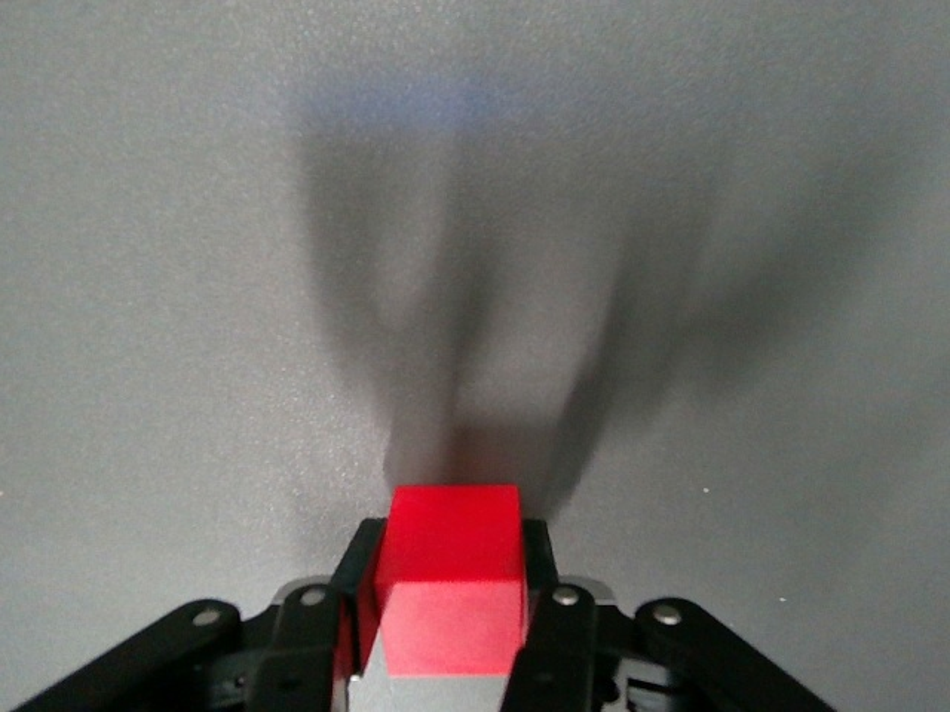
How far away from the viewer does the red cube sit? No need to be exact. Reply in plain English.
The camera sees the red cube at a depth of 131 millimetres.

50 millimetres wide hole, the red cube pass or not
Yep

